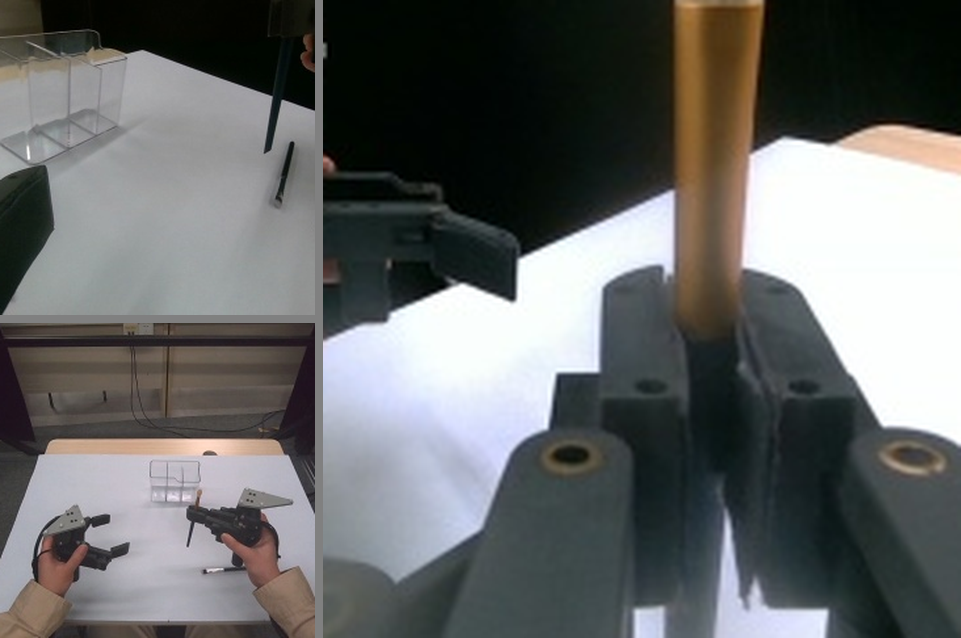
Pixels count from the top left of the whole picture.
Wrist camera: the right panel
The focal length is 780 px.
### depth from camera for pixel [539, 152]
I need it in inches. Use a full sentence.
Seen from the camera, pixel [539, 152] lies at a depth of 49.7 in.

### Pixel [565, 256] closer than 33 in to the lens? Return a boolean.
True

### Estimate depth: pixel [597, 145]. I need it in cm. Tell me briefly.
In camera coordinates, pixel [597, 145] has a depth of 130.7 cm.

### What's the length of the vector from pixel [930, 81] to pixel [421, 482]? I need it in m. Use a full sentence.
The real-world distance between pixel [930, 81] and pixel [421, 482] is approximately 1.251 m.

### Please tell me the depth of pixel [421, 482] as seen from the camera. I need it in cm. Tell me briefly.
The depth of pixel [421, 482] is 36.3 cm.

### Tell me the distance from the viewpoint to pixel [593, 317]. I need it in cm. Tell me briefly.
Measured from the camera, pixel [593, 317] is 45.8 cm away.

